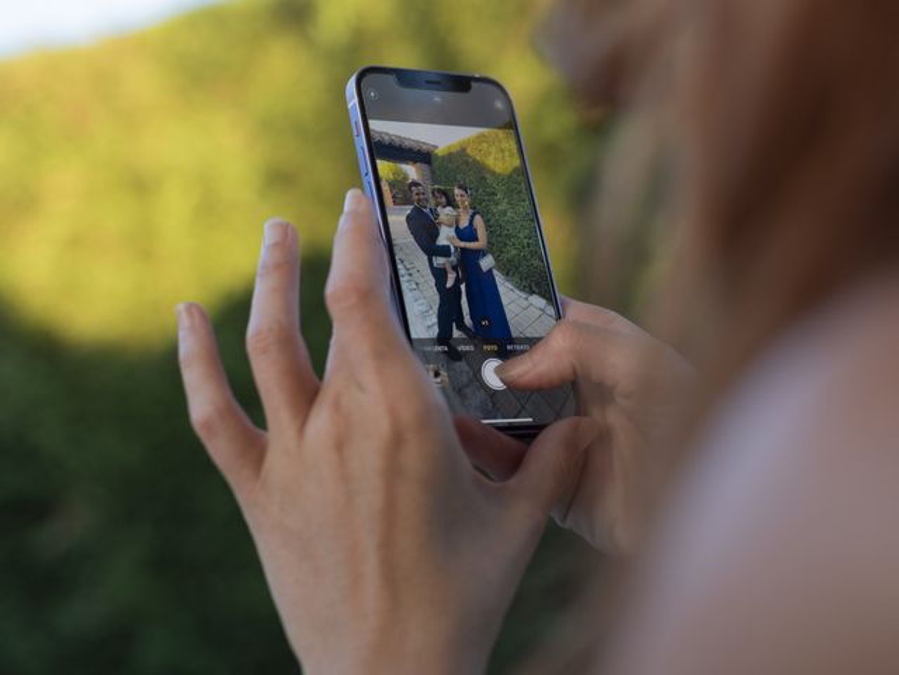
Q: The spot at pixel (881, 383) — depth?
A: around 39.5 cm
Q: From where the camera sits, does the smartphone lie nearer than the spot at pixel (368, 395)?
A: nope
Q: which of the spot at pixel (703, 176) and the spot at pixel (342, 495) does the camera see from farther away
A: the spot at pixel (342, 495)
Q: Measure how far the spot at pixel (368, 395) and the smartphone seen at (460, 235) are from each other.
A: around 18.1 cm
